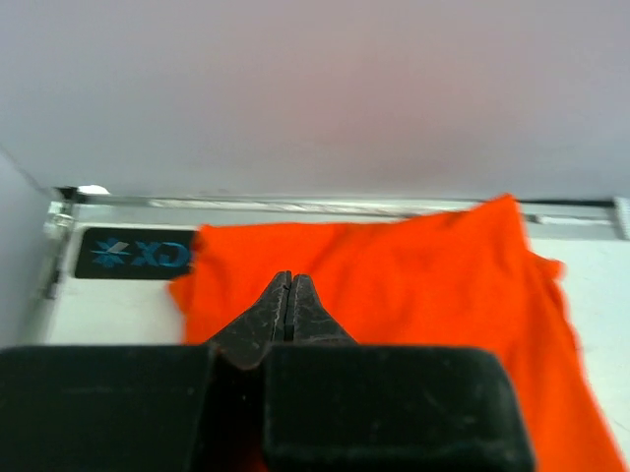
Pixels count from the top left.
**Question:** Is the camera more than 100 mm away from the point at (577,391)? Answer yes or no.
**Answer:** Yes

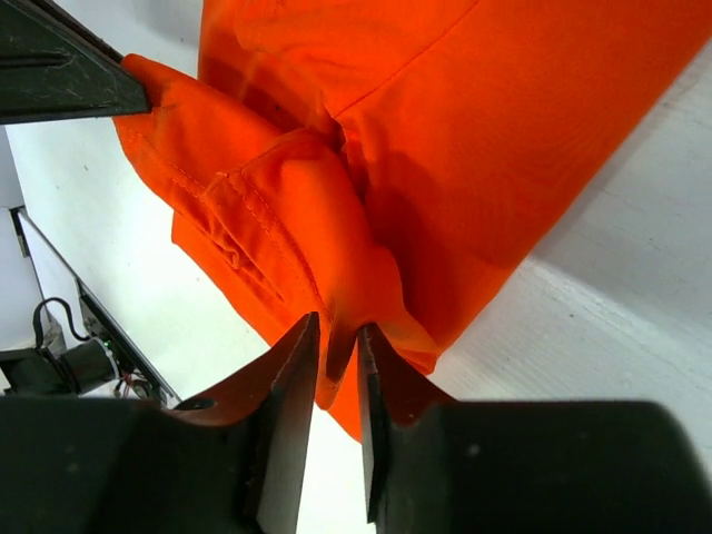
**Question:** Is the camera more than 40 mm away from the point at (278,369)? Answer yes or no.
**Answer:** Yes

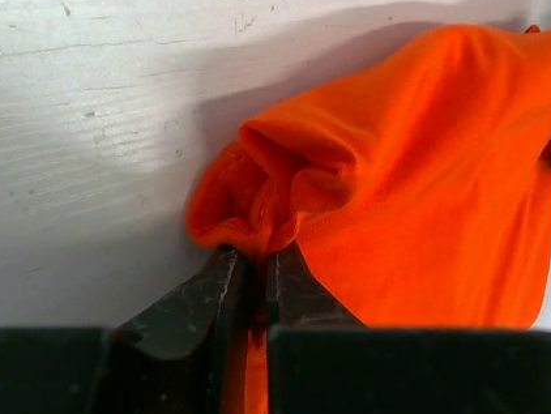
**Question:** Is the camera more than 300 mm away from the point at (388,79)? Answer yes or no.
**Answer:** No

